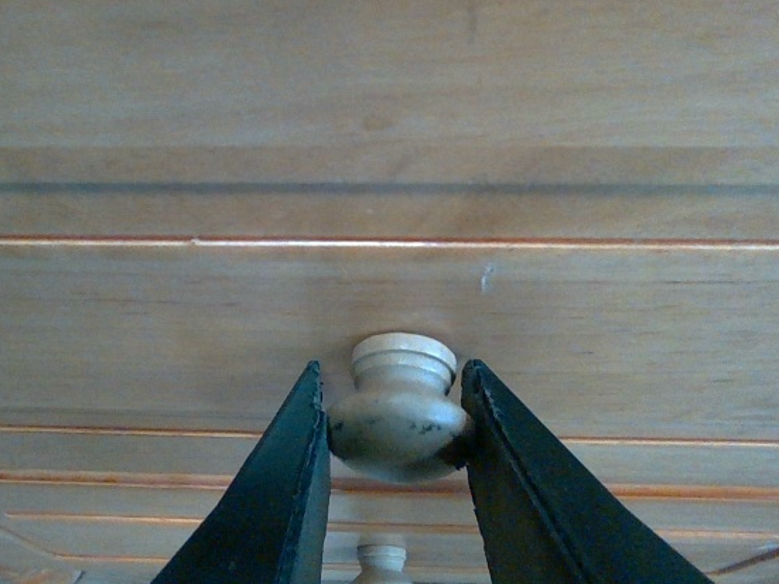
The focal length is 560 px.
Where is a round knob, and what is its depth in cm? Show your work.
Position in the image: (396, 431)
Opposite edges: (379, 478), (421, 337)
Apparent span = sqrt((421 - 379)^2 + (478 - 337)^2) = 147 px
Actual span ≈ 2.3 cm
Distance = focal length * actual span / apparent span = 560 * 2.3 / 147 = 8.8 cm
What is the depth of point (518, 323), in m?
0.09
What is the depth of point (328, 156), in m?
0.07
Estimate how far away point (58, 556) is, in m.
0.25
